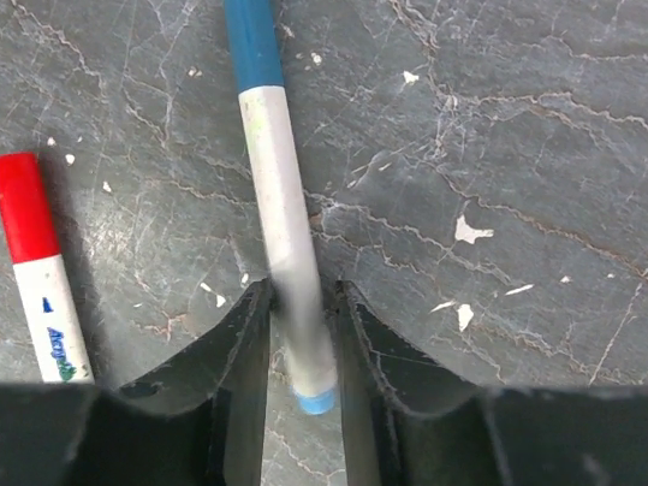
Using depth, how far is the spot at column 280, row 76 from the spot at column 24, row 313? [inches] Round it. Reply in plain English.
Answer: 4 inches
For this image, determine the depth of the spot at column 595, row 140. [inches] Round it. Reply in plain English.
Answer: 6 inches, roughly.
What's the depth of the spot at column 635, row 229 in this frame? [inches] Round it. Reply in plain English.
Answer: Roughly 6 inches from the viewpoint.
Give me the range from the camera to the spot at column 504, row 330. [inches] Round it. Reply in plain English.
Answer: Maybe 6 inches.
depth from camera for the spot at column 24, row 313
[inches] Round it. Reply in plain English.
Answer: Looks like 6 inches.
